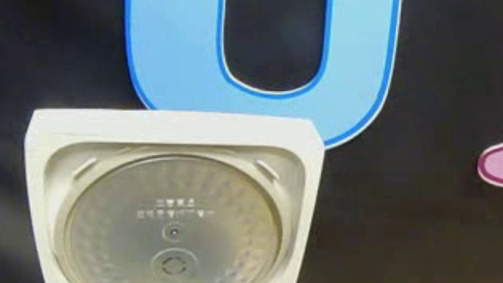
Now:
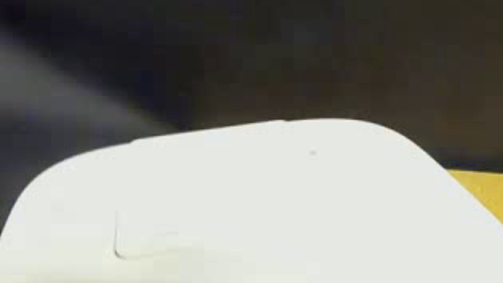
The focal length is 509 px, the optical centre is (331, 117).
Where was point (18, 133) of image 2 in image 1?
[1, 268]
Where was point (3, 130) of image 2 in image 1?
out of view
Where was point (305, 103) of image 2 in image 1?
hidden
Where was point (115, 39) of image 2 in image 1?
hidden
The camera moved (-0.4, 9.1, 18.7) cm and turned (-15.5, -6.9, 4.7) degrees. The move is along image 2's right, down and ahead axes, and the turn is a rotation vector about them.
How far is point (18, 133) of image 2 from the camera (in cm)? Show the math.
Same point in image 1: (1, 268)
Lens distortion: too large to triangulate
Depth ≈ 59.0 cm
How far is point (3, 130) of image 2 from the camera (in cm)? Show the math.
Same point in image 1: out of view, so can't triangulate
Depth ≈ 57.9 cm
